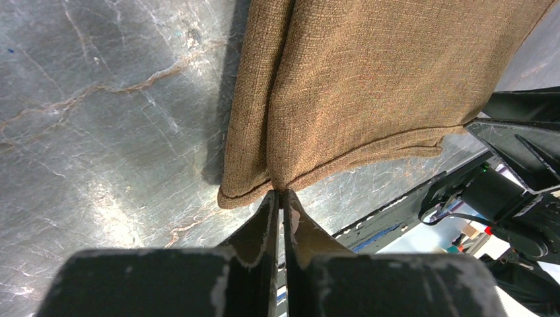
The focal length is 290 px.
point (255, 216) z-depth: 103 mm
point (370, 78) z-depth: 165 mm
point (295, 151) z-depth: 153 mm
point (81, 49) z-depth: 87 mm
point (260, 60) z-depth: 118 mm
point (360, 114) z-depth: 182 mm
point (335, 187) z-depth: 231 mm
